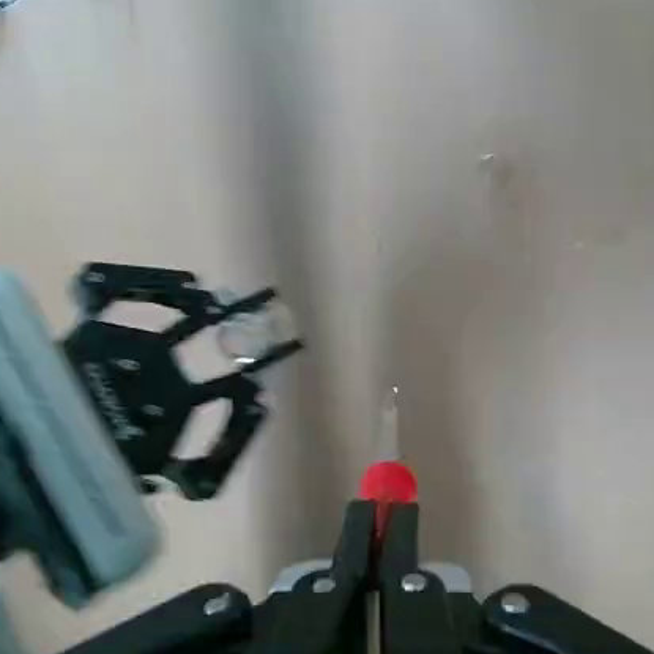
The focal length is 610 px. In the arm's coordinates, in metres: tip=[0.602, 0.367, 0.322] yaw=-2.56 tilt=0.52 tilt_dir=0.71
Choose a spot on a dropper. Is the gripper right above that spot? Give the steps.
Dropper: pixel (388, 484)
Where the gripper would land: (631, 324)
Gap right in the image ≈ -0.003 m
Gap up in the image ≈ 0.009 m (measured parallel to the ground, though from here the point appears below the landing spot)
Image right, in the arm's axes = (cos(yaw), sin(yaw)) = (cos(-2.56), sin(-2.56)) = (-0.836, -0.549)
Image up, in the arm's axes = (-sin(yaw), cos(yaw)) = (0.549, -0.836)
Move = gap right * image right + gap up * image up = -0.003 * (-0.836, -0.549) + 0.009 * (0.549, -0.836) = (0.007, -0.006) m
Goal = tip + move = (0.602, 0.367) + (0.007, -0.006) = (0.609, 0.361) m
Distance to move = sqrt(0.007^2 + (-0.006)^2) = 0.009 m
Lined up (within 0.02 m)? 0.009 < 0.02, so yes
